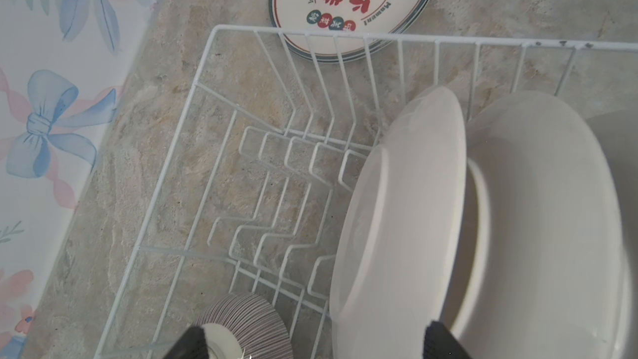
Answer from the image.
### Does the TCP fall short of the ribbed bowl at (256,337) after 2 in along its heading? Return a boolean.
true

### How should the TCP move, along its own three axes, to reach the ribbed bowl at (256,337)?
left: 1.6 in; down: 6.5 in; forward: 4.9 in

